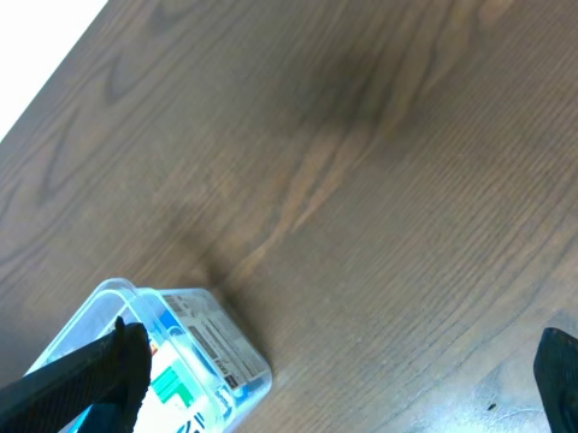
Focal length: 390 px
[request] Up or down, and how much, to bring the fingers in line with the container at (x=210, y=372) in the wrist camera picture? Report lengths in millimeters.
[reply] 142 millimetres down
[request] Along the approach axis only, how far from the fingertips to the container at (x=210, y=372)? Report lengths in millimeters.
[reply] 129 millimetres
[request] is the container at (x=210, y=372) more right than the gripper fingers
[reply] no
